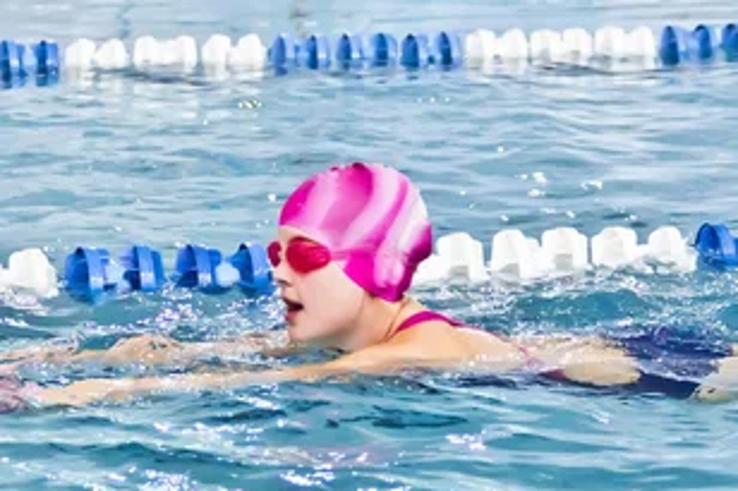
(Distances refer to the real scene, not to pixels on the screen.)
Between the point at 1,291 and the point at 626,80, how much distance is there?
16.4ft

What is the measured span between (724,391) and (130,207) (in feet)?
11.2

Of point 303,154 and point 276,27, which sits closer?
point 303,154

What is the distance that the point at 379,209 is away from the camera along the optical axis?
689 centimetres

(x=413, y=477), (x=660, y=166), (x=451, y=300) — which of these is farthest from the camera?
(x=660, y=166)

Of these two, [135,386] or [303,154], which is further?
[303,154]

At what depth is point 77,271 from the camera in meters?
8.64

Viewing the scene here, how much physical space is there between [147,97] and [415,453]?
634 cm

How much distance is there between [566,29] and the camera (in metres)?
14.7

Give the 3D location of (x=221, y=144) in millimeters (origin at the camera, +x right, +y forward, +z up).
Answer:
(-454, 11333, 310)

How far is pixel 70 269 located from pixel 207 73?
488 cm

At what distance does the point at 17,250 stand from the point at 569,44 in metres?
5.20

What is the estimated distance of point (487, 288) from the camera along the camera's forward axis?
8.67m

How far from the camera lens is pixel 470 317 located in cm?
817

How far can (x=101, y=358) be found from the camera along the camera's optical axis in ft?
24.0

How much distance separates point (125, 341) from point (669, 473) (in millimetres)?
1585

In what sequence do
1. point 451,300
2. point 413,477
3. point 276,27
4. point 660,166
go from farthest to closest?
point 276,27, point 660,166, point 451,300, point 413,477

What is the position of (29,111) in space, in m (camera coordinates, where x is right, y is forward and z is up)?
(-1.13, 12.28, 0.45)

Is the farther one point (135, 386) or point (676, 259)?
point (676, 259)

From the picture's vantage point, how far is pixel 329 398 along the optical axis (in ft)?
22.6

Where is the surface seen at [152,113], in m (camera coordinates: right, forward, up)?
(-0.72, 12.23, 0.44)

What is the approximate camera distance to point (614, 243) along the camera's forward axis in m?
8.93

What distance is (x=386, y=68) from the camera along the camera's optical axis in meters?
13.6
